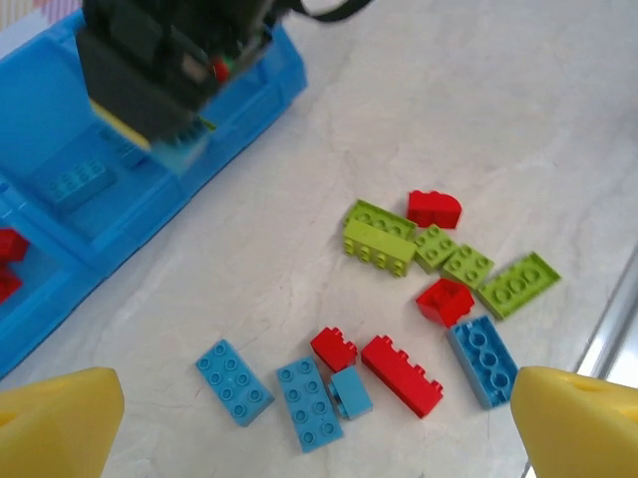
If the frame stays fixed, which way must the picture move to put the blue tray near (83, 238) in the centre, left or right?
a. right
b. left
a
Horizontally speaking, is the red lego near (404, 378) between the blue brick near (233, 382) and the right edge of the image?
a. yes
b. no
a
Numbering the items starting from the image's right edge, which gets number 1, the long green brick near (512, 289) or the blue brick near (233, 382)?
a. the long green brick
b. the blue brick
a
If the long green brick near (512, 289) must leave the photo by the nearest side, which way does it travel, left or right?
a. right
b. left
a
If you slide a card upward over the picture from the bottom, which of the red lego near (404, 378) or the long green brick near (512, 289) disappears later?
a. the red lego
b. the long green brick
b
